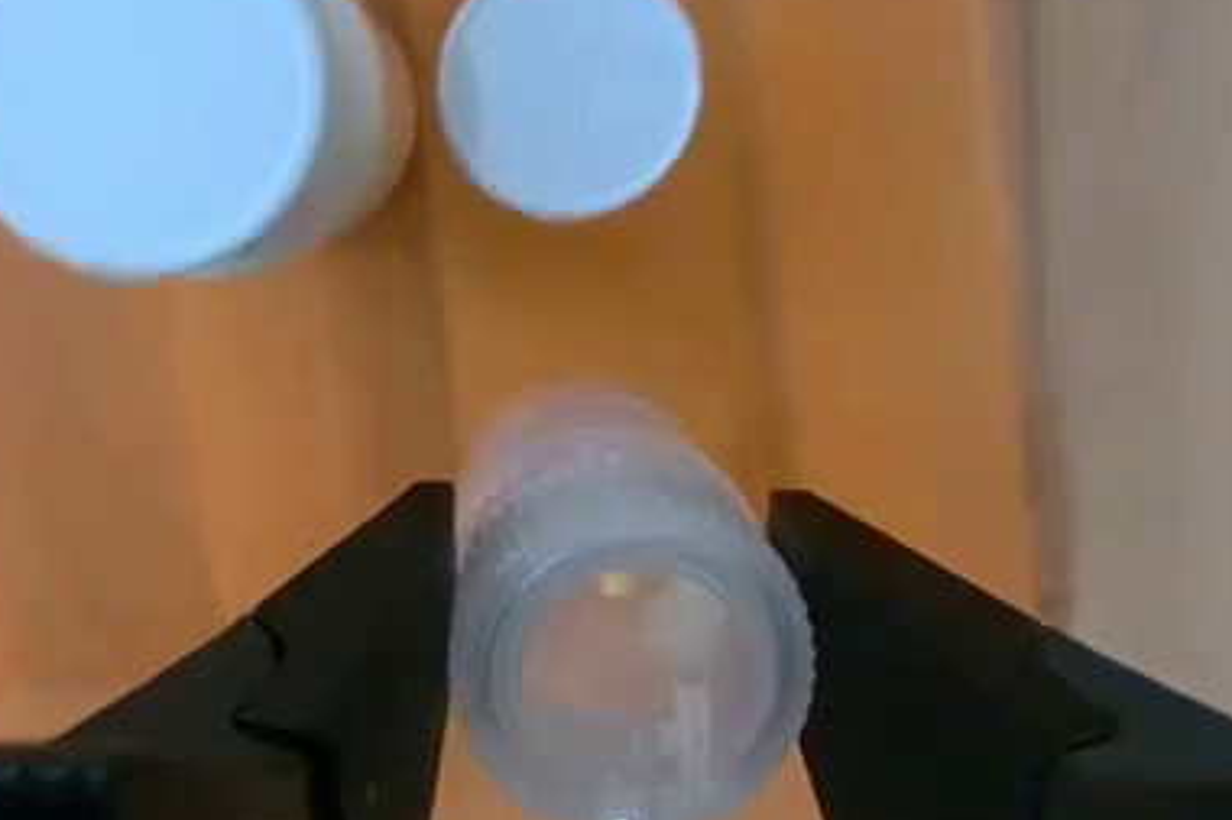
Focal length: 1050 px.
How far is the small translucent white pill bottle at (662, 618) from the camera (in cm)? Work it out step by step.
Real size ~ 3.0 cm
Opposite edges: (455, 607), (811, 626)
Size in the image = sqrt((811 - 455)**2 + (626 - 607)**2) = 357 px
Distance from the camera = focal length * real size / size in the image = 1050 * 3.0 / 357 = 8.8 cm
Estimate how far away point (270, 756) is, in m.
0.058
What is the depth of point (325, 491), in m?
0.191
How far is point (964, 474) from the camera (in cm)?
19.8
